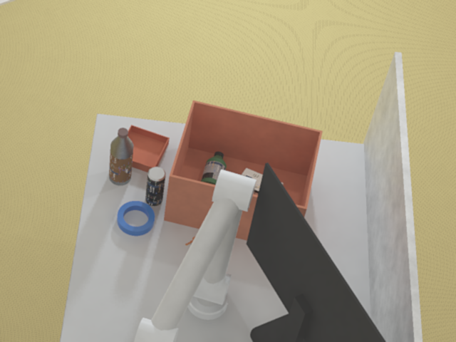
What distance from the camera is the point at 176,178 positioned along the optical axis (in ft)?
9.938

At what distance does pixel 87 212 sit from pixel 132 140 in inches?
12.25

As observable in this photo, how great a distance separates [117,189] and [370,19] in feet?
6.471

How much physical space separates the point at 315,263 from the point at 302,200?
65.0 cm

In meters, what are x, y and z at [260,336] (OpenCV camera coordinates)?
(0.091, 0.463, 2.986)

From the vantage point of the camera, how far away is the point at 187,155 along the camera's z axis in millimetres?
3358

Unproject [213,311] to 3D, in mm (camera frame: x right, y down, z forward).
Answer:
(-41, 393, 2988)

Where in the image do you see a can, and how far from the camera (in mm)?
(155, 186), 3143 mm

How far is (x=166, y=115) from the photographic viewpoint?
169.81 inches

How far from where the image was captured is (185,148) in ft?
10.778

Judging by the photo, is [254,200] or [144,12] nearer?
[254,200]

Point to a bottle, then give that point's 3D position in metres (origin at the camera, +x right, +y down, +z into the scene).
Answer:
(121, 158), at (-0.314, -0.037, 3.154)

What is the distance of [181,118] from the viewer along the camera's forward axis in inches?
169.72

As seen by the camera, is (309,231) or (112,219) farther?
(112,219)

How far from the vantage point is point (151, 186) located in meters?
3.149

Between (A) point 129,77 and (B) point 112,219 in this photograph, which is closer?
(B) point 112,219

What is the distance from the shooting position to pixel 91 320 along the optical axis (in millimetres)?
2966

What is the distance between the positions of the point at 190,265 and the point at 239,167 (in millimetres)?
664

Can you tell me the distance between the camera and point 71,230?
3920mm
